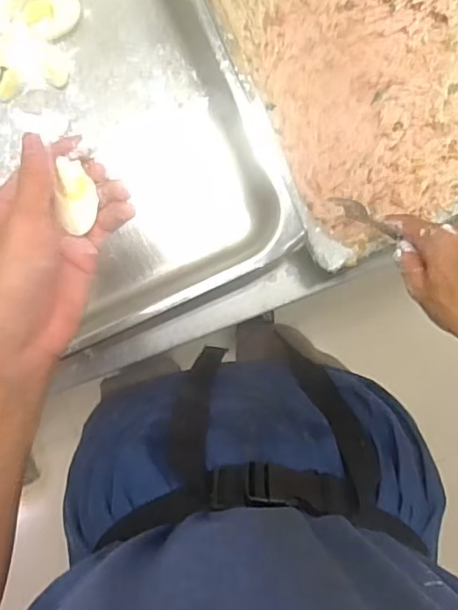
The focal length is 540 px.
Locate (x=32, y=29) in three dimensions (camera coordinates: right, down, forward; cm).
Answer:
(-20.0, -28.2, 55.7)

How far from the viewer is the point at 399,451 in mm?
485

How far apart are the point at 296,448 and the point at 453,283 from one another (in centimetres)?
18.5

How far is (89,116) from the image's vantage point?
0.569 meters

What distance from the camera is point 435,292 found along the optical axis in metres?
0.459

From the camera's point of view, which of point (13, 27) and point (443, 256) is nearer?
point (443, 256)

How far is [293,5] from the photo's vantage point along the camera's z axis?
552 mm

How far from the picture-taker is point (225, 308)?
637 mm

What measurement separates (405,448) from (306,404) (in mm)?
95

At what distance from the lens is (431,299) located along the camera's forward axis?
1.532 feet

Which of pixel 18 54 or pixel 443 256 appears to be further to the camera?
pixel 18 54

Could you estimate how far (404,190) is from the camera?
0.591 metres

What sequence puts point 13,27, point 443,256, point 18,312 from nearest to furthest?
point 18,312, point 443,256, point 13,27

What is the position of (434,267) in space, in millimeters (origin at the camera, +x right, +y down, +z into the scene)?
(173, -32, 459)

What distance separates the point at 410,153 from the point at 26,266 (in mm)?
444

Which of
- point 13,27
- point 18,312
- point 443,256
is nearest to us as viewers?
point 18,312

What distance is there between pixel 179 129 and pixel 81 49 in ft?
0.422

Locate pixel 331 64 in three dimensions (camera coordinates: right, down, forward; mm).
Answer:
(112, -262, 595)

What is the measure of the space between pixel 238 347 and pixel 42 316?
115.4cm

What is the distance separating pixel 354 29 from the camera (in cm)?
59.2

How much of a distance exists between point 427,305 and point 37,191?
32.7cm

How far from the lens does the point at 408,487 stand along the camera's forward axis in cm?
45.6
